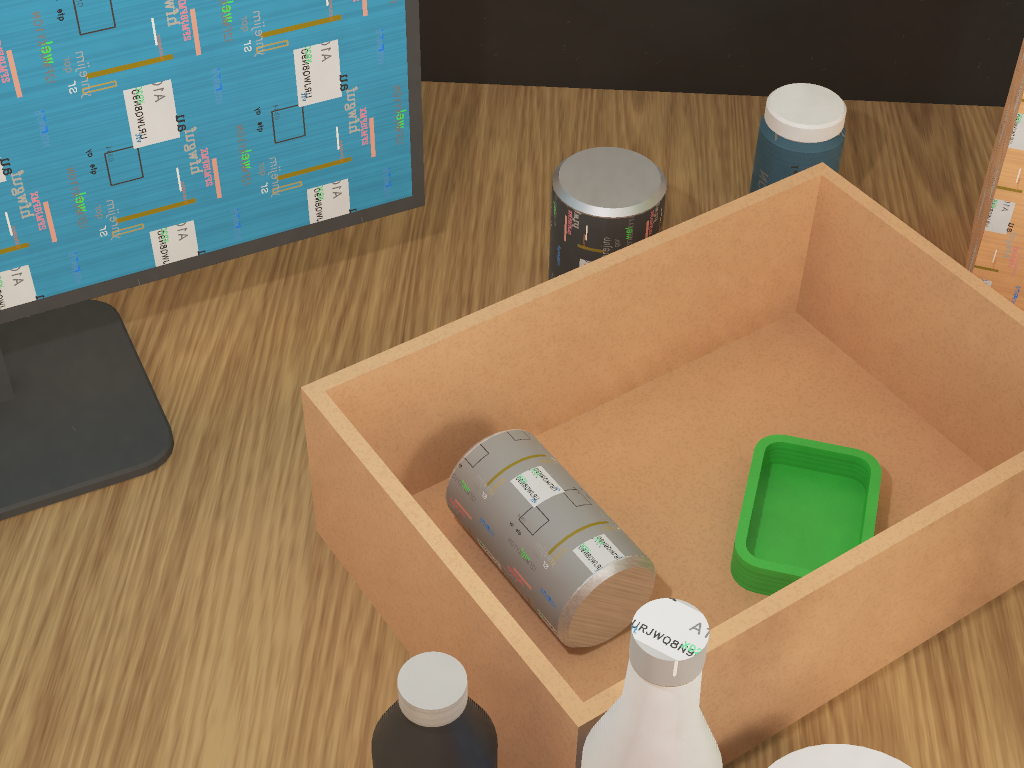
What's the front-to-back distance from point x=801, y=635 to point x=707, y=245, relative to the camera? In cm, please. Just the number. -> 19.3
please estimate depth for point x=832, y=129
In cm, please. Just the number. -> 108.2
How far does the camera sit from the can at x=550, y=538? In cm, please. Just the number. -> 85.4
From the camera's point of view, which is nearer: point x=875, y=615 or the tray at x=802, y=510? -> point x=875, y=615
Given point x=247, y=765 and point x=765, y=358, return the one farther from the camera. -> point x=765, y=358
